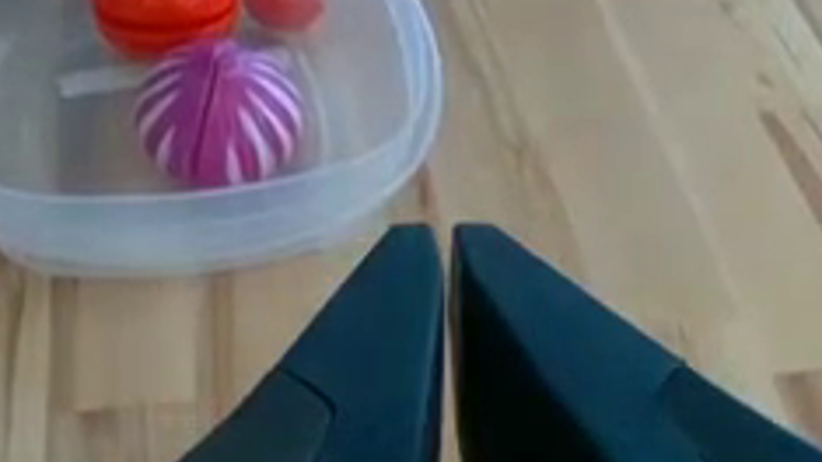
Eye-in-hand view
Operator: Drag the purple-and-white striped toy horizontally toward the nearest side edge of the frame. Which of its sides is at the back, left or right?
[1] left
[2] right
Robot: [2] right
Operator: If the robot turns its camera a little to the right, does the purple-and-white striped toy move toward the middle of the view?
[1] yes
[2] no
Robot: [2] no
